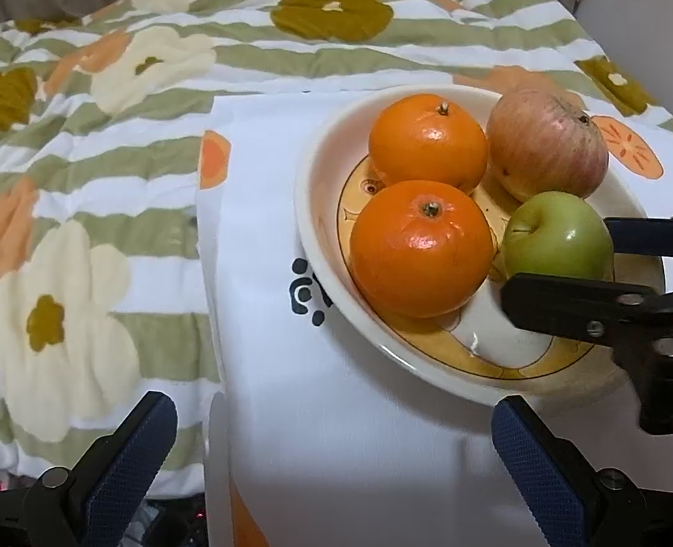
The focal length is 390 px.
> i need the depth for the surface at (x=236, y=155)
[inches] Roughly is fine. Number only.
9
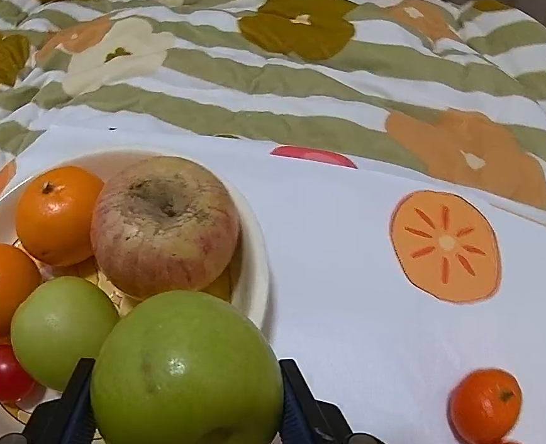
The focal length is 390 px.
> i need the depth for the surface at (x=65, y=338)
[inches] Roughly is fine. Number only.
5
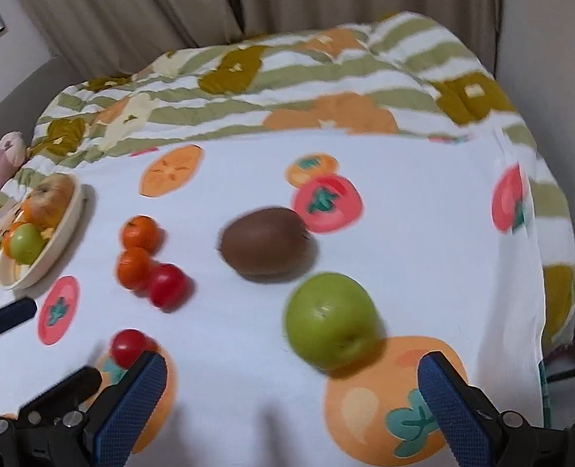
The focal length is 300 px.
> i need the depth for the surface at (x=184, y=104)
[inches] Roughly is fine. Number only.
33
